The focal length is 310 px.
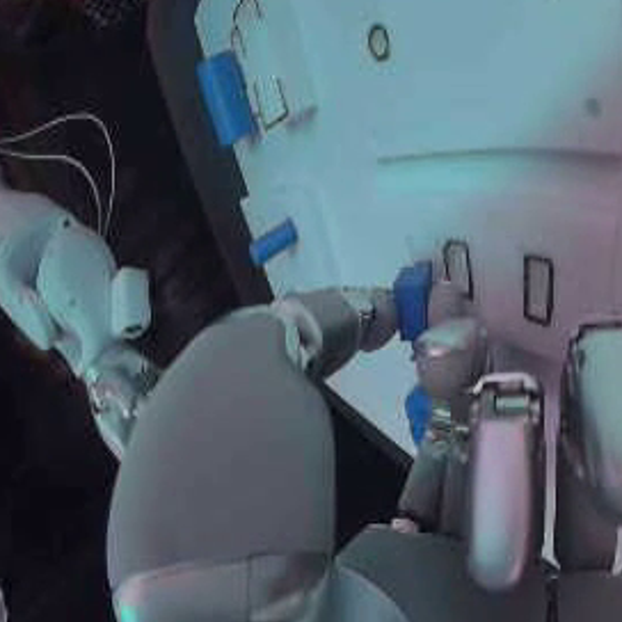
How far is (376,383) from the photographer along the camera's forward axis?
255mm

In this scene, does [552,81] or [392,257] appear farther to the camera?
[392,257]

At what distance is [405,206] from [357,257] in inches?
2.13

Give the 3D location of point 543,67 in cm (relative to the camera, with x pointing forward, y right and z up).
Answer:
(6.4, 6.3, 6.0)

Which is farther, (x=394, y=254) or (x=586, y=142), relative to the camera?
(x=394, y=254)

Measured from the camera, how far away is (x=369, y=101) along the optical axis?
12.9 centimetres

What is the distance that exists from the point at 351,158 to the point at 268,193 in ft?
0.40

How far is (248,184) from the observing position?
0.31m

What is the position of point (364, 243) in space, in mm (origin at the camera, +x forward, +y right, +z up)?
(179, 31, 32)

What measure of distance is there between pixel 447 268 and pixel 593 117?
0.08m

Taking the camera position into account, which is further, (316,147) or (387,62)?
(316,147)

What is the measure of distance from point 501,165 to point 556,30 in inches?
1.70

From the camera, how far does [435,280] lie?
5.48 inches

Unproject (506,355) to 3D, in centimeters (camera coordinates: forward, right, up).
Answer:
(11.8, 8.6, -1.5)

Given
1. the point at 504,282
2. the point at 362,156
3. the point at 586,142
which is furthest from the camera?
the point at 362,156

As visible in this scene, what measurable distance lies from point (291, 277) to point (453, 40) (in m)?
0.21

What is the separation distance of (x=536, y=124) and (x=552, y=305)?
5.4cm

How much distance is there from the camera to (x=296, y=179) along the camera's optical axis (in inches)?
8.64

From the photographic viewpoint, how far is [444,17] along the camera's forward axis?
0.08 meters

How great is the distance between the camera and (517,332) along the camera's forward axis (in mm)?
108

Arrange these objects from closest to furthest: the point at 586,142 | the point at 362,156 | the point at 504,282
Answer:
the point at 586,142 < the point at 504,282 < the point at 362,156

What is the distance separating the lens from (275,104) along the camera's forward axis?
0.559 ft

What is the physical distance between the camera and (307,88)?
0.16m
